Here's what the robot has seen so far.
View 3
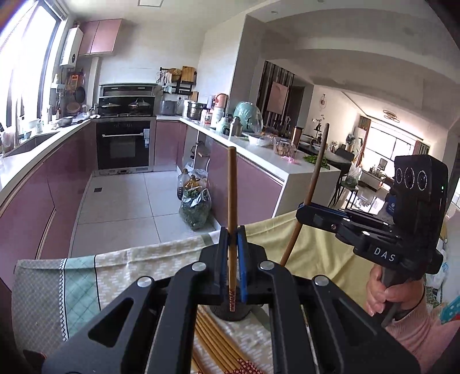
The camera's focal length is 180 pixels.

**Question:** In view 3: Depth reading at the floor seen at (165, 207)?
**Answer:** 5.6 feet

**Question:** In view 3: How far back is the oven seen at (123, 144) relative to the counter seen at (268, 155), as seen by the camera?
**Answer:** 3.1 feet

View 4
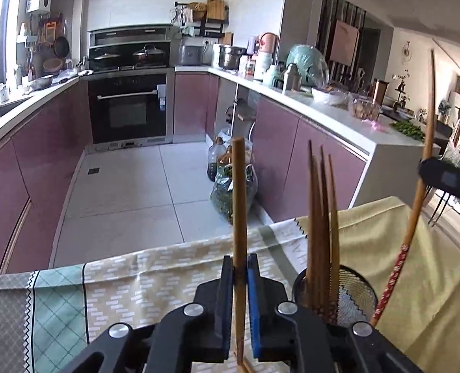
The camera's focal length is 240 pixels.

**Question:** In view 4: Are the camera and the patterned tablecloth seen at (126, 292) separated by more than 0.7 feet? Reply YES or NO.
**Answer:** YES

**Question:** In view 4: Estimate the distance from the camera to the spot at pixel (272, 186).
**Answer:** 4.4 feet

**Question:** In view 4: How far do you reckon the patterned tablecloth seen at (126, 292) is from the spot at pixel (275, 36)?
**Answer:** 5.9 feet

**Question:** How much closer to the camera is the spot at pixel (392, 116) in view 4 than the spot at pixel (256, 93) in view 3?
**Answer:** 5.0 feet

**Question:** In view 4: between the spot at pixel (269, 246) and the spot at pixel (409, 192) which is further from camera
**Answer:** the spot at pixel (409, 192)

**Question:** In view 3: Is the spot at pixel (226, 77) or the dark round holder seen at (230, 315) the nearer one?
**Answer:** the dark round holder seen at (230, 315)

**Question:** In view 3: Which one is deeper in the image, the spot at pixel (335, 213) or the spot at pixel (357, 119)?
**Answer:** the spot at pixel (357, 119)

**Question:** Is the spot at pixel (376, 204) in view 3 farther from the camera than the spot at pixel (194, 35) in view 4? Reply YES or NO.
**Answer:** YES

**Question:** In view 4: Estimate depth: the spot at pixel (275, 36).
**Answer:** 4.9 feet

